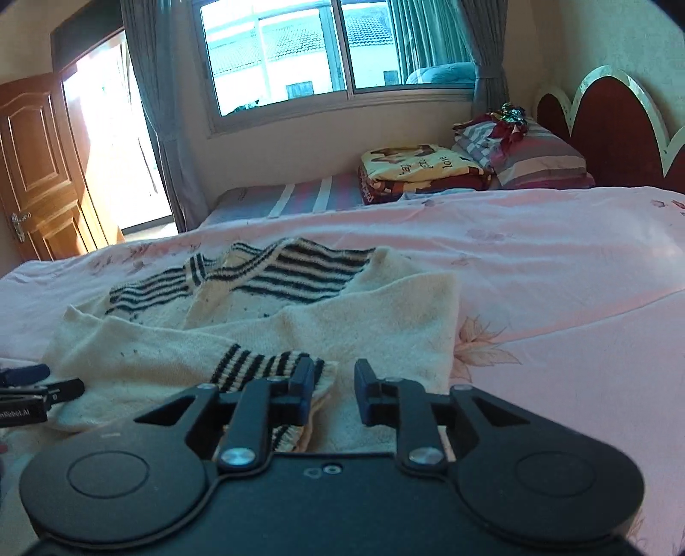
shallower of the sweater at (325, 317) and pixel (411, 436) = Pixel (411, 436).
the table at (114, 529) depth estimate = No table in this image.
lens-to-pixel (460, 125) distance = 1.478 m.
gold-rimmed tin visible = No.
